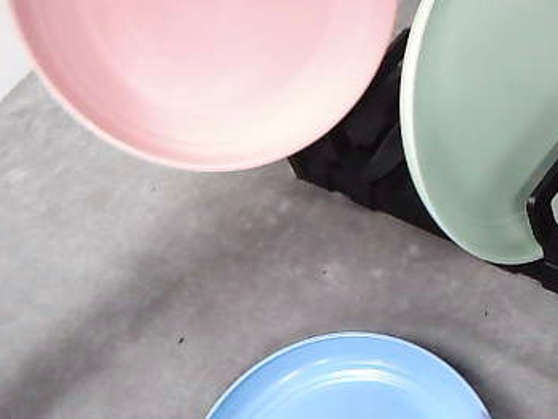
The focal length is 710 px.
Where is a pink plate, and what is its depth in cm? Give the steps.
Pixel: (210, 32)
Opposite edges: (22, 34), (389, 34)
Size in the image = 389 - 22 = 367 px
Physical size: about 18.6 cm
Distance from the camera = focal length * physical size / size in the image = 710 * 18.6 / 367 = 36.0 cm
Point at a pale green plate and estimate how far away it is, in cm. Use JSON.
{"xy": [530, 24], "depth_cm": 41.3}
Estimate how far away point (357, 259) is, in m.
0.527
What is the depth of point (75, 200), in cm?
70.9
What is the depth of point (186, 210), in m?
0.635
